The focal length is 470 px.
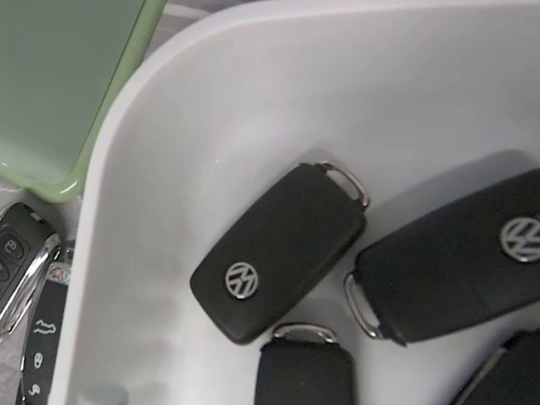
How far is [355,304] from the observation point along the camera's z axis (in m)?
0.17

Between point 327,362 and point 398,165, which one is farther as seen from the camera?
point 398,165

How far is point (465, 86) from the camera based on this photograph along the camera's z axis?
16.0 cm

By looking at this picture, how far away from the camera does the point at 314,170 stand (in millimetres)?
175

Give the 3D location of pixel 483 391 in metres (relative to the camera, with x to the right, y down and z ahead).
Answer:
(0.058, 0.051, 0.156)

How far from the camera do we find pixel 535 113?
16.4 centimetres

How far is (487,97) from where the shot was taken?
0.535ft

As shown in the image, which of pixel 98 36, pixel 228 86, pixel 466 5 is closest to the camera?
pixel 466 5

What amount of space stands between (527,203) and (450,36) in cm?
5.6

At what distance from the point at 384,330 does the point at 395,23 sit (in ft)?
0.29

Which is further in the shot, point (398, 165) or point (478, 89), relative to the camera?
point (398, 165)

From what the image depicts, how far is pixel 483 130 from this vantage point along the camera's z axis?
18.0 centimetres

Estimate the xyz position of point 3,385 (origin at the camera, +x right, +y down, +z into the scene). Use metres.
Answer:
(-0.125, 0.082, 0.198)

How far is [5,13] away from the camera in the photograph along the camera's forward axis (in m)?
0.14

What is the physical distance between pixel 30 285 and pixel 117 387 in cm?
12.7

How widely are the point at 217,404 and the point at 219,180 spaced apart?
8.3 cm

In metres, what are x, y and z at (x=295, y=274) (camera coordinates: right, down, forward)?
(0.007, 0.023, 0.168)

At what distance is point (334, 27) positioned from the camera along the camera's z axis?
0.14 m

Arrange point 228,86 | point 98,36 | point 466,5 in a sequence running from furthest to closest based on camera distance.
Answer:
1. point 98,36
2. point 228,86
3. point 466,5

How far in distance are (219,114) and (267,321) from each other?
7.1 cm

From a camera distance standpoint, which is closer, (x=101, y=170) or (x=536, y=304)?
(x=101, y=170)

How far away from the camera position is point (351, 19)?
0.434ft

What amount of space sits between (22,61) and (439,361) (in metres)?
0.17
